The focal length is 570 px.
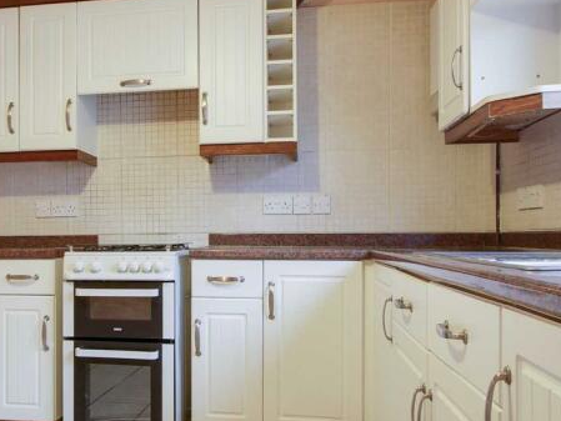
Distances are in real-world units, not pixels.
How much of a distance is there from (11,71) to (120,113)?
0.59 metres

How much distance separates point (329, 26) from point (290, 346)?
1.69m

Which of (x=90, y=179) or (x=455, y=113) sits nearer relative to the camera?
(x=455, y=113)

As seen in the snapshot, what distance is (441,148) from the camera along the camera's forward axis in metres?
3.05

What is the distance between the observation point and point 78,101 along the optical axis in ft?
9.25

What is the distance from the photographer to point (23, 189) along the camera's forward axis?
3065mm

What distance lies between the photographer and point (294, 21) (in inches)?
111

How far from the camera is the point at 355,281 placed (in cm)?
241

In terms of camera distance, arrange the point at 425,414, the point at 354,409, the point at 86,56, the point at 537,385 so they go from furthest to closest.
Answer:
1. the point at 86,56
2. the point at 354,409
3. the point at 425,414
4. the point at 537,385

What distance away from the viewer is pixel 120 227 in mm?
3038

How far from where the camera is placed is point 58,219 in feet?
10.0

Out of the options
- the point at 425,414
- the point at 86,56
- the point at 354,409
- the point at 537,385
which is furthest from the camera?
the point at 86,56

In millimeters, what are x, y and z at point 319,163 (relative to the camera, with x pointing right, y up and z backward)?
(178, 238, -3071)

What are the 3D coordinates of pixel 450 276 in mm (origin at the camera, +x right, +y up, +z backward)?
(331, -138, -1223)

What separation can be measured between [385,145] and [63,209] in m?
1.75

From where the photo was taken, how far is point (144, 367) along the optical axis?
2366mm

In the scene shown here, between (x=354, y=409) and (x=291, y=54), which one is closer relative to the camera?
(x=354, y=409)

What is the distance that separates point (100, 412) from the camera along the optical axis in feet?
7.75

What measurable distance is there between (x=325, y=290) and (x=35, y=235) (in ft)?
5.55

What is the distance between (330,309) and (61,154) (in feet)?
5.06

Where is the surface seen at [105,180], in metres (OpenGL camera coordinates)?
(-0.97, 0.16, -3.06)

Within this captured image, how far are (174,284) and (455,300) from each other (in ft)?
4.77
